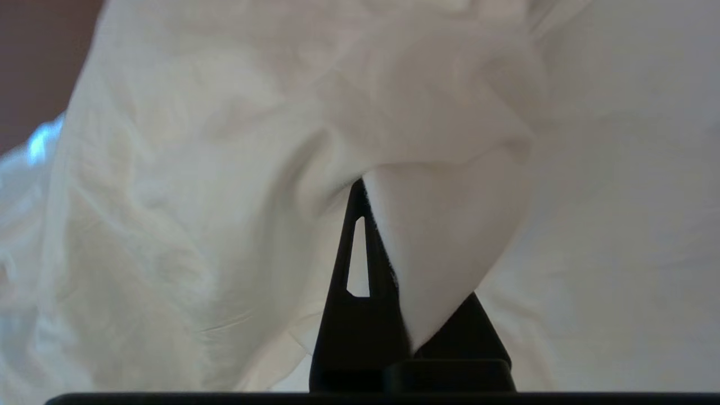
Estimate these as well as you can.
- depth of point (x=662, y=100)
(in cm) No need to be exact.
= 23
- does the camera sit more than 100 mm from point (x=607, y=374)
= yes
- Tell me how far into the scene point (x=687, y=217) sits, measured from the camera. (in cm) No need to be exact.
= 26
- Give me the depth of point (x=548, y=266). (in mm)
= 300
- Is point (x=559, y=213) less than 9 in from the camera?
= no
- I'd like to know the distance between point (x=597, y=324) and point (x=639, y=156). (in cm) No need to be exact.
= 13
